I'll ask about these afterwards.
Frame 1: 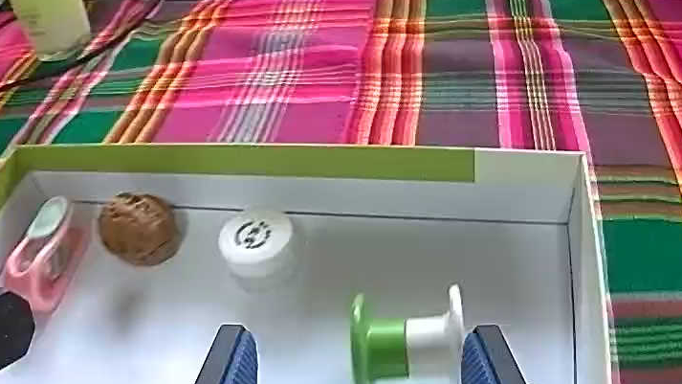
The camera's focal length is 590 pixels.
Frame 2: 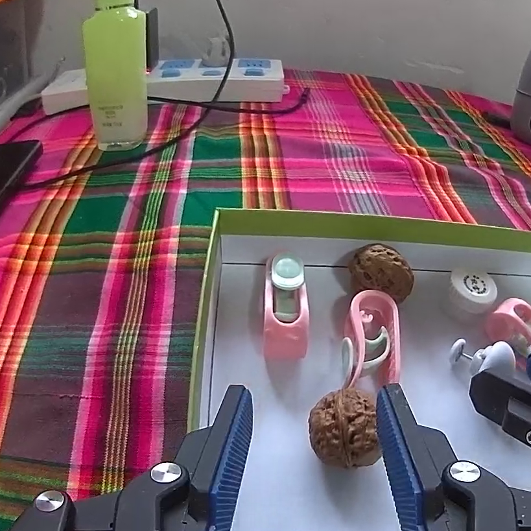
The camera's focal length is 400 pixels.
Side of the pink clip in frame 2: right.
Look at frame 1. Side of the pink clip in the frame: left.
